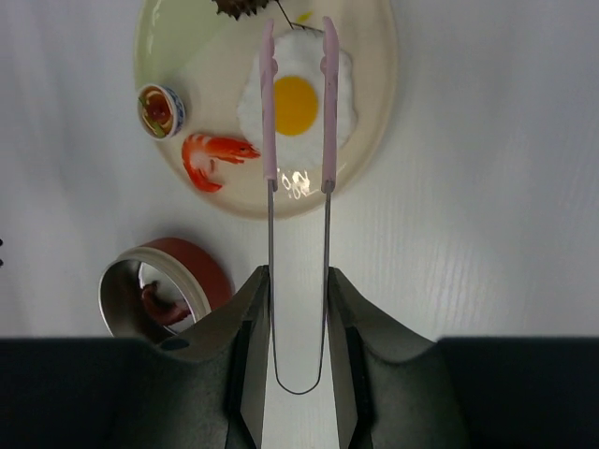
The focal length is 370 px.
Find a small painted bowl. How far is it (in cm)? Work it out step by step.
Location: (161, 108)
Endpoints: (161, 85), (161, 139)
Apparent size = 139 − 85 = 54 px
Actual size ≈ 4.0 cm
Depth = focal length × actual size ÷ apparent size = 370 × 4.0 ÷ 54 = 27.4 cm
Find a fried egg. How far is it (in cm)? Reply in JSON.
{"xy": [298, 49], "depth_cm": 24.2}
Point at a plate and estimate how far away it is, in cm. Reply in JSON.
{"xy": [192, 50], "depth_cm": 27.8}
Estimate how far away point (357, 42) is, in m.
0.23
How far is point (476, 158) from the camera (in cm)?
23.1
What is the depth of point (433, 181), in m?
0.24
